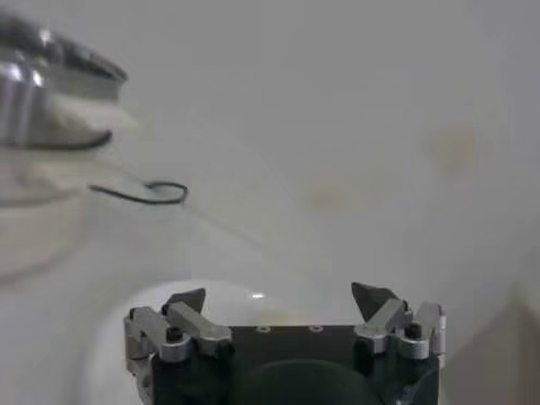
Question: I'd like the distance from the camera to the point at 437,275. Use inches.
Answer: Roughly 24 inches.

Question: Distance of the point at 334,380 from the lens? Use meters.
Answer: Roughly 0.13 meters.

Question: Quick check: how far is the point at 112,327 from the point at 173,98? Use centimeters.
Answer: Roughly 42 centimeters.

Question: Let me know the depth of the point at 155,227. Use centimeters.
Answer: Roughly 53 centimeters.

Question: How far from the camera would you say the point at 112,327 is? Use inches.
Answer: Roughly 14 inches.

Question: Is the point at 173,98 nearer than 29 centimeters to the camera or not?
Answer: No.

